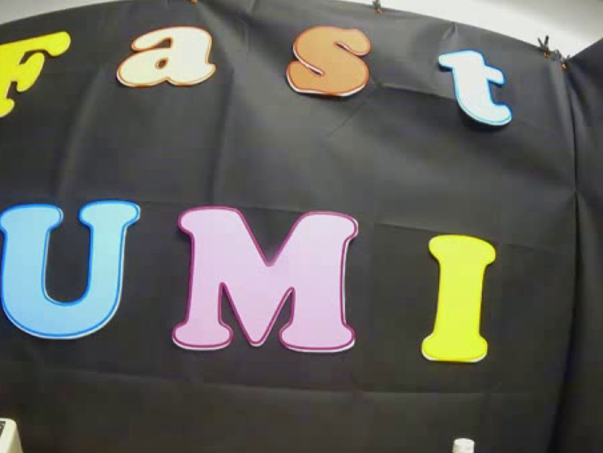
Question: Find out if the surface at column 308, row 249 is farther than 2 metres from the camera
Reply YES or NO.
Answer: NO.

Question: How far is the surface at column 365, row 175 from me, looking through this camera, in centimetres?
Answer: About 88.2 centimetres from the camera.

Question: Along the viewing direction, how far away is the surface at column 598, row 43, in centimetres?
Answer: Looks like 96.0 centimetres.

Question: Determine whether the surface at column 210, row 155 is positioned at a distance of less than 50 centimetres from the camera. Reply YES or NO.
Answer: NO.

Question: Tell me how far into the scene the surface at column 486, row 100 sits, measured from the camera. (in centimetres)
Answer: 98.3 centimetres, roughly.

